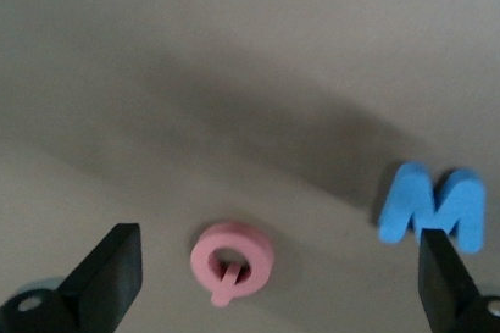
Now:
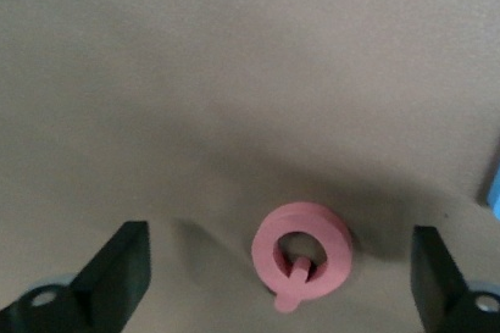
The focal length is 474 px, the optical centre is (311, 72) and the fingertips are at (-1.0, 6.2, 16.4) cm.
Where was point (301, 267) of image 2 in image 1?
[231, 273]
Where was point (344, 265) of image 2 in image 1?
[265, 272]
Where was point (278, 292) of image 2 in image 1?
[213, 290]
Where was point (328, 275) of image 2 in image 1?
[252, 279]
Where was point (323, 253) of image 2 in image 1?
[248, 263]
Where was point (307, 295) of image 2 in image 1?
[237, 294]
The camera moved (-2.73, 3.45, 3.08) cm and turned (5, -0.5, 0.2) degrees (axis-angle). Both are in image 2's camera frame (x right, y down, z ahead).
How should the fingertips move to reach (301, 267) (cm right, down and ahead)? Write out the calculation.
Same point in image 1: (231, 273)
Lens distortion: small
With the camera's turn undone = (231, 273) rotated by (-5, 0.5, -0.2) degrees = (233, 324)
Disparity in x = 233 - 301 = -68 px
Pixels from centre = 233 - 311 = -78 px
Depth = (focal length * move right - pixels from centre * move ahead) / disparity = (474 * (-2.73) - (-78) * 3.08) / (-68) = (-1294.02 - (-240.24)) / (-68) = -1053.78 / (-68) = 15.5 cm
Right of the camera = (x - centre x) * depth / focal length = (301 - 311) * 15.5 / 474 = -0.3 cm
Down from the camera = (y - centre y) * depth / focal length = (267 - 72) * 15.5 / 474 = 6.4 cm
Offset = (right, down, depth) - fingertips = (-0.3, 6.4, 15.5) - (-1.0, 6.2, 16.4) = (0.7, 0.2, -0.9) cm
Would the fingertips close on that exact spot? yes
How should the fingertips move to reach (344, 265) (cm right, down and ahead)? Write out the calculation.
Same point in image 1: (265, 272)
Lens distortion: small
With the camera's turn undone = (265, 272) rotated by (-5, 0.5, -0.2) degrees = (268, 323)
Disparity in x = 268 - 344 = -76 px
Pixels from centre = 268 - 311 = -43 px
Depth = (focal length * move right - pixels from centre * move ahead) / disparity = (474 * (-2.73) - (-43) * 3.08) / (-76) = (-1294.02 - (-132.44)) / (-76) = -1161.58 / (-76) = 15.3 cm
Right of the camera = (x - centre x) * depth / focal length = (344 - 311) * 15.3 / 474 = 1.1 cm
Down from the camera = (y - centre y) * depth / focal length = (265 - 72) * 15.3 / 474 = 6.2 cm
Offset = (right, down, depth) - fingertips = (1.1, 6.2, 15.3) - (-1.0, 6.2, 16.4) = (2.1, 0.0, -1.1) cm
Would the fingertips close on that exact spot? maybe
